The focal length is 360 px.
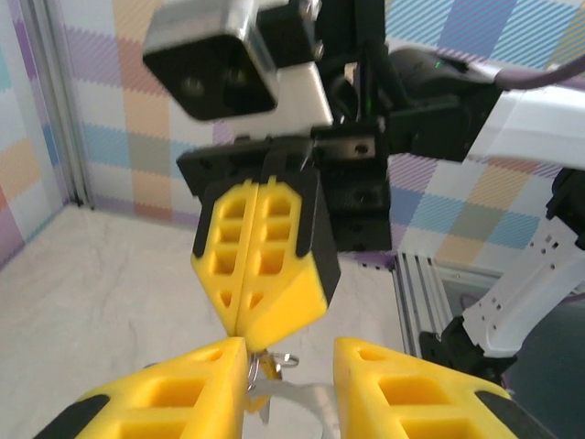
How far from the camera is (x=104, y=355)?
52.1cm

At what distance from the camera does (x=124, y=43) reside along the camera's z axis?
615 mm

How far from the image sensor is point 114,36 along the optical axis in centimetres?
60.9

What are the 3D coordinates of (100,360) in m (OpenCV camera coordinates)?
(-0.279, 0.205, 0.514)

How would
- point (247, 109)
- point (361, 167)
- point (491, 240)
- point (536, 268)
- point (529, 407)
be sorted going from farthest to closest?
point (491, 240), point (529, 407), point (536, 268), point (361, 167), point (247, 109)

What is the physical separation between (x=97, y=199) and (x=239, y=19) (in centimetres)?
83.3

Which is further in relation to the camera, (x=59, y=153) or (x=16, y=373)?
(x=59, y=153)

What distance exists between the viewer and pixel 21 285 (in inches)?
23.03

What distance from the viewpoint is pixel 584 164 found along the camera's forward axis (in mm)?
281

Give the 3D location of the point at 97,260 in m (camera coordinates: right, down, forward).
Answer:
(-0.360, 0.076, 0.655)

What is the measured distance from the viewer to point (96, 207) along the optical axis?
0.828 metres

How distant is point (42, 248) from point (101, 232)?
0.336 ft

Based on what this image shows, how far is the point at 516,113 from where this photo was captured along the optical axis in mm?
240

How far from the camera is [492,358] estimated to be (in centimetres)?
47.3

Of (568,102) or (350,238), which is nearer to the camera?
(350,238)

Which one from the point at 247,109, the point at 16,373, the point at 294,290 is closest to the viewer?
the point at 294,290

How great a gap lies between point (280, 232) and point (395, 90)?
0.129m

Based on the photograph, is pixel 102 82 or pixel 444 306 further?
pixel 444 306

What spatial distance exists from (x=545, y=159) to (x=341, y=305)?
464 millimetres

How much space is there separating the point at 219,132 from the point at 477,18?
0.471 meters

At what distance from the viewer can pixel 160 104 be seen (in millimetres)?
677

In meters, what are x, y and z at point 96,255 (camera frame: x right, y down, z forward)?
(-0.367, 0.067, 0.664)

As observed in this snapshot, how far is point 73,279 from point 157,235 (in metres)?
0.174
